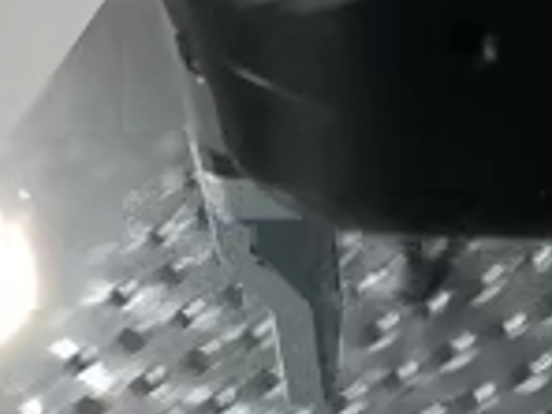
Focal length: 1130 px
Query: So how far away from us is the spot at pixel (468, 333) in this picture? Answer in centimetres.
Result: 27.3 centimetres
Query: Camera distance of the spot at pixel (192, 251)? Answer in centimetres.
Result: 31.1 centimetres
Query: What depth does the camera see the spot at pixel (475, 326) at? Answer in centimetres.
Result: 27.4 centimetres
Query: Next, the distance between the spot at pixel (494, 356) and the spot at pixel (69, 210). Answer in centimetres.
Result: 13.1 centimetres
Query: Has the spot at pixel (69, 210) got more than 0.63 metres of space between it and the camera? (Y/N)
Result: N
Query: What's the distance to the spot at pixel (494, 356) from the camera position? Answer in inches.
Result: 10.6 inches
